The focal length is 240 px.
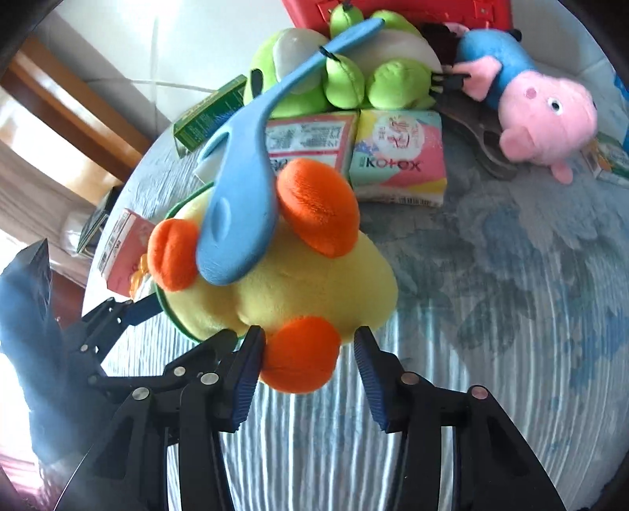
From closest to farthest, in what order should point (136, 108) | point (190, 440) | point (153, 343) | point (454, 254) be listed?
point (190, 440) < point (454, 254) < point (153, 343) < point (136, 108)

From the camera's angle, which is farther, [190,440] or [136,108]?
[136,108]

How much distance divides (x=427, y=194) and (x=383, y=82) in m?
0.09

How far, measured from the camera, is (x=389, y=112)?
0.512ft

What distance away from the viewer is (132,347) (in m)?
0.25

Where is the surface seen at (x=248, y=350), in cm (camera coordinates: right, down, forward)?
(-2.5, 3.4, 9.3)

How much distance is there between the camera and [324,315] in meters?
0.11

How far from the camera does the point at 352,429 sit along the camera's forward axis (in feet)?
0.47

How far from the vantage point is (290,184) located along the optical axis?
0.323 feet

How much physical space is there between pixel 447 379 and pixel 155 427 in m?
0.17

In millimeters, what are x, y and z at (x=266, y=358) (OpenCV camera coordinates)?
(-20, 41, 103)

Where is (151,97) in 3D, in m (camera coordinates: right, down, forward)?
(-0.390, -0.421, 0.386)

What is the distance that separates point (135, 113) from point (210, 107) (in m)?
0.38

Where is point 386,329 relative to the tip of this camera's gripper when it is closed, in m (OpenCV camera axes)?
(0.052, 0.007, 0.029)

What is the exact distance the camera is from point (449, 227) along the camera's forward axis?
16.2cm

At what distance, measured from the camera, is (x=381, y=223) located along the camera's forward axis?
0.18m

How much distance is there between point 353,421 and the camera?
144mm

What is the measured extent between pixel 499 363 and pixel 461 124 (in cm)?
21.2

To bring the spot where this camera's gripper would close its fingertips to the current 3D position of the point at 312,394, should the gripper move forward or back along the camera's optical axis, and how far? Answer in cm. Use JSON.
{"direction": "forward", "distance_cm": 3.2}

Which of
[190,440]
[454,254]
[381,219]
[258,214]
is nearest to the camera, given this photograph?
[190,440]

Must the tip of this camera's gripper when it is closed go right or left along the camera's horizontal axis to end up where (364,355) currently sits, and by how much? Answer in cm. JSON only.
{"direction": "right", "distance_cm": 2.2}

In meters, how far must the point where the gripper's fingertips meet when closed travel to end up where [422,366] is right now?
0.08

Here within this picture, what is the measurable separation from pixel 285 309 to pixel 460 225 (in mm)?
146

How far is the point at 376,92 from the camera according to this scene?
0.467 ft

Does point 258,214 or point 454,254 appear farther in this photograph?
point 454,254

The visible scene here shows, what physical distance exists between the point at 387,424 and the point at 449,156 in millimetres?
216

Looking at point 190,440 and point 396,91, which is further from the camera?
point 396,91
